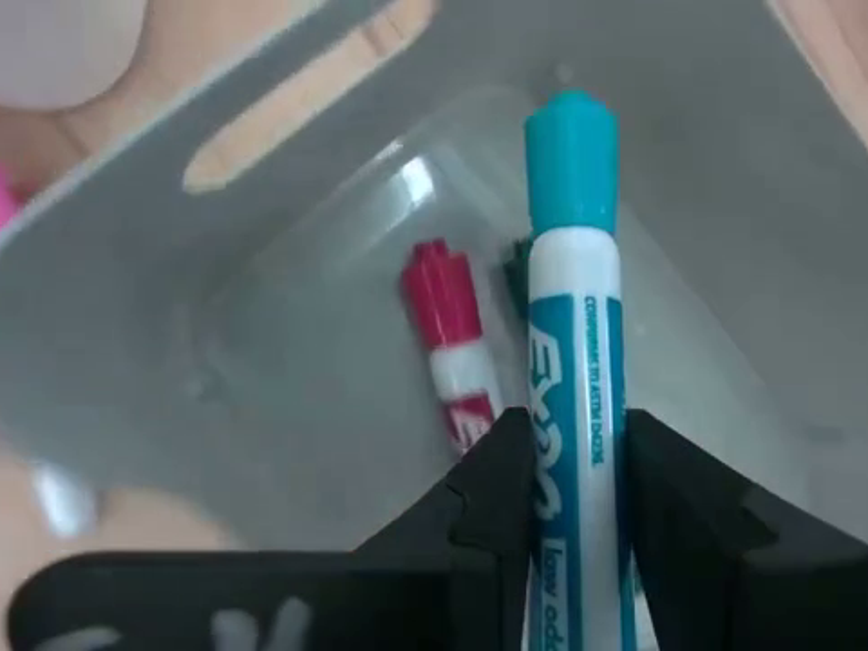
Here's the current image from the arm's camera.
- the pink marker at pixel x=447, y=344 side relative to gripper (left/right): Left.
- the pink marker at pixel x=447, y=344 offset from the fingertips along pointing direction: 4.9 centimetres.
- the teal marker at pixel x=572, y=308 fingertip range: 2.6 centimetres.
